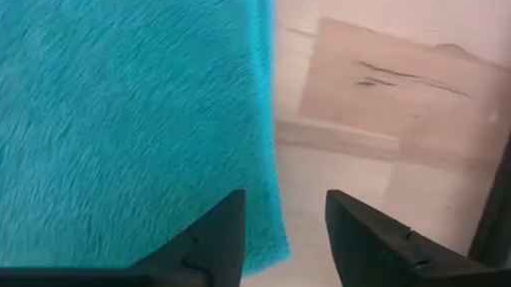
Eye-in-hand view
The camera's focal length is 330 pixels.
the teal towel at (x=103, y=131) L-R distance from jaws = left: 7 centimetres
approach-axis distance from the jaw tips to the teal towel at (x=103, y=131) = 3 centimetres
